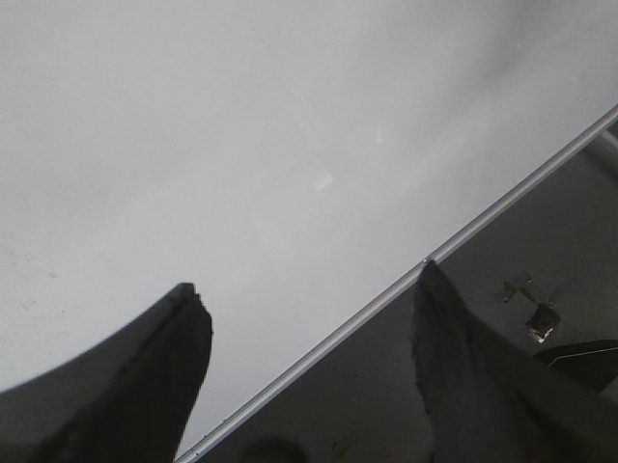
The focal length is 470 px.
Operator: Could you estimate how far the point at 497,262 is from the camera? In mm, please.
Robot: ~1162 mm
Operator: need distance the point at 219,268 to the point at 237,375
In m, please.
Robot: ~0.12 m
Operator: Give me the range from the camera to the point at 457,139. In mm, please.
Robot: ~417 mm
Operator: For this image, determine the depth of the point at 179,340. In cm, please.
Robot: ~10 cm
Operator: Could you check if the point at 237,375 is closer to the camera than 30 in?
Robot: yes
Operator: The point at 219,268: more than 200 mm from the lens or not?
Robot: yes
